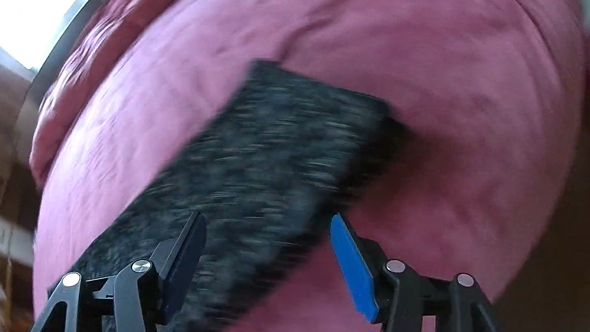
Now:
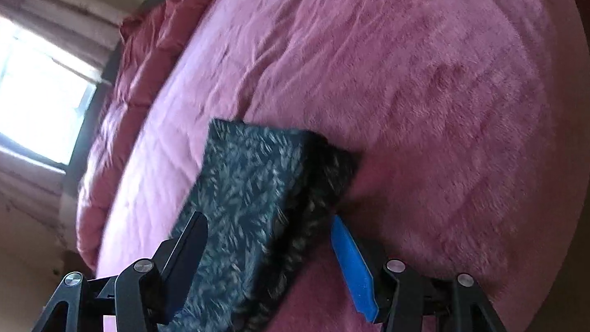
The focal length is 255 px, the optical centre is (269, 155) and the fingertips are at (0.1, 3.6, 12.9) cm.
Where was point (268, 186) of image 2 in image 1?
[328, 135]
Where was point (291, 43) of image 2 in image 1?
[348, 19]
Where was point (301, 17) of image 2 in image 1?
[363, 2]
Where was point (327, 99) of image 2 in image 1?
[382, 80]
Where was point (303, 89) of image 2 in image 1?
[356, 63]
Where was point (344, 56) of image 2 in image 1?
[401, 52]
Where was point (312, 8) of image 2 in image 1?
out of view
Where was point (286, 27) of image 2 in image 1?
[343, 3]
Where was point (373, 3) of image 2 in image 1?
[435, 21]
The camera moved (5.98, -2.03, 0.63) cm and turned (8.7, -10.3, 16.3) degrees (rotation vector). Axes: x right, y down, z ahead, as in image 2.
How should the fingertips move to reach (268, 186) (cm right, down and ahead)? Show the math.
In image 1: (328, 135)
Lens distortion: small
Without the rotation = (328, 135) rotated by (-8.7, 10.3, -16.3) degrees = (375, 150)
Parallax in x = 375 - 268 = 107 px
Pixels from centre = 375 - 269 = 106 px
Depth = (focal length * move right - pixels from centre * move ahead) / parallax = (255 * 5.98 - 106 * 0.63) / 107 = (1524.9 - 66.78) / 107 = 1458.12 / 107 = 13.6 cm
Right of the camera = (x - centre x) * depth / focal length = (268 - 269) * 13.6 / 255 = -0.1 cm
Down from the camera = (y - centre y) * depth / focal length = (186 - 155) * 13.6 / 255 = 1.7 cm
Offset = (right, down, depth) - fingertips = (-0.1, 1.7, 13.6) - (0.1, 3.6, 12.9) = (-0.2, -1.9, 0.7) cm
Would the fingertips close on that exact spot? maybe
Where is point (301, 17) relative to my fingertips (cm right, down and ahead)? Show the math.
In image 1: (363, 2)
Lens distortion: too large to triangulate
Estimated depth ≈ 21.9 cm
Right of the camera ≈ 3.1 cm
Down from the camera ≈ -13.4 cm
Offset = (right, down, depth) - fingertips = (3.1, -13.4, 21.9) - (0.1, 3.6, 12.9) = (3.0, -17.0, 9.0) cm
Would the fingertips close on that exact spot? no
